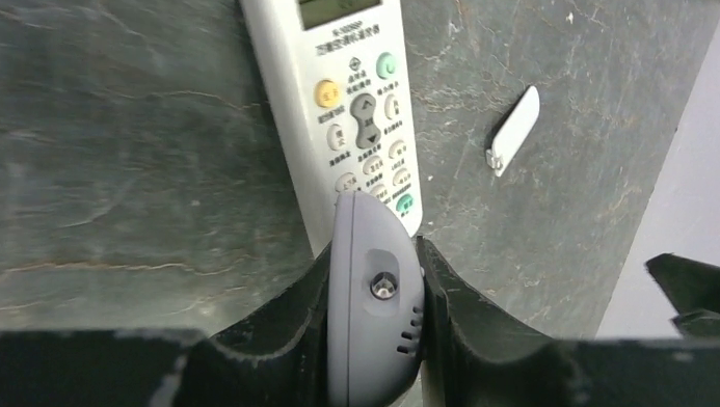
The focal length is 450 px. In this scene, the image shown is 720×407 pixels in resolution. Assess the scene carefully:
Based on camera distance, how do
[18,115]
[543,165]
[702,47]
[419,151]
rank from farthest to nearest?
1. [702,47]
2. [543,165]
3. [419,151]
4. [18,115]

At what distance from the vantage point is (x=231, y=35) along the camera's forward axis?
0.13 m

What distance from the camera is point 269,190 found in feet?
0.50

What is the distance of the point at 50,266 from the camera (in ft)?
0.37

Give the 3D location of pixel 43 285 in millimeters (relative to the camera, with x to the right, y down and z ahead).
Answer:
(-77, 20, 113)

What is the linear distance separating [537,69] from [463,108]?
79mm

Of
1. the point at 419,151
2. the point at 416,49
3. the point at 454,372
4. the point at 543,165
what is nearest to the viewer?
the point at 454,372

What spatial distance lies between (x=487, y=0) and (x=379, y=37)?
0.328ft

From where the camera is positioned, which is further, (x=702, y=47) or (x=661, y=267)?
(x=702, y=47)

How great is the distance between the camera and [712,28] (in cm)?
61.6

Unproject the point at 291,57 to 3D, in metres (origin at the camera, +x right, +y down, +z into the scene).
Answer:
(-0.018, -0.038, 0.117)

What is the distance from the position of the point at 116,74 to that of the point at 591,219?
45.2 centimetres

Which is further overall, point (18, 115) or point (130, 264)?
point (130, 264)

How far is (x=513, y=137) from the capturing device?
25.4 cm

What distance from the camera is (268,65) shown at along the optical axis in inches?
4.75

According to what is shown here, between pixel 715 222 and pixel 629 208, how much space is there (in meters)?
0.20

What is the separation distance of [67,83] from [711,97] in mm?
867

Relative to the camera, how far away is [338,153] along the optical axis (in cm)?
13.9

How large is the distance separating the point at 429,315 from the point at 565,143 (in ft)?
0.92

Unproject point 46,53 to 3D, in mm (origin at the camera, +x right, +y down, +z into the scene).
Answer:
(-68, -32, 99)

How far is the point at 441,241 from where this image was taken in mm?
242

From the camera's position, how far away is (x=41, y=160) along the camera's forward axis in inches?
4.14

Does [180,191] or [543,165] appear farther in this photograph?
[543,165]
